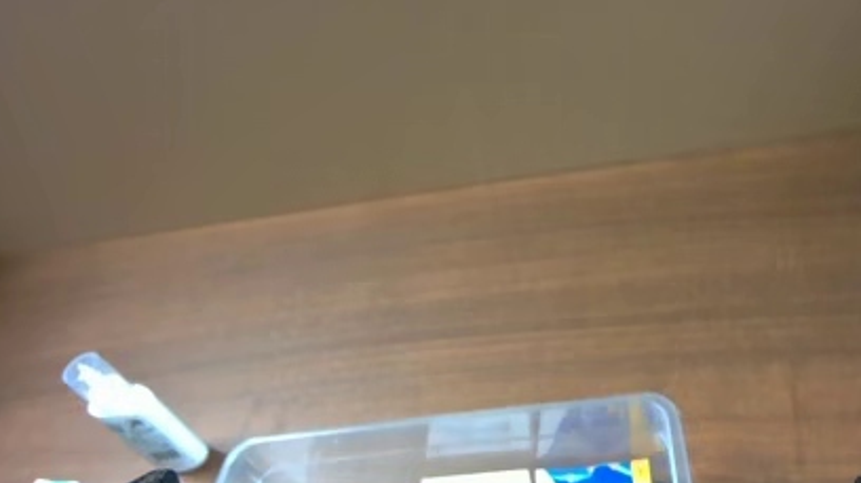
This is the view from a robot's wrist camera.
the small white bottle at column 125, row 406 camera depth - 54.7 centimeters.
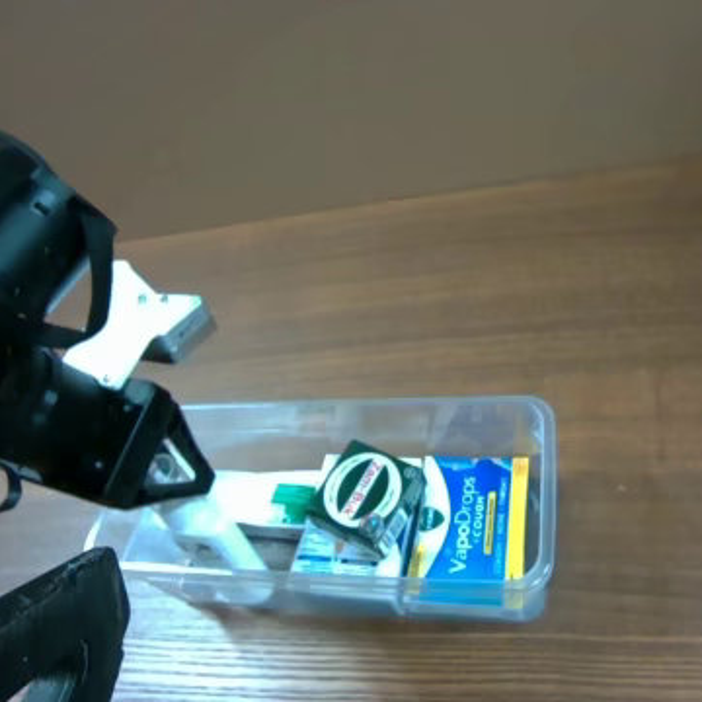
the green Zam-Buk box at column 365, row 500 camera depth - 43.4 centimeters.
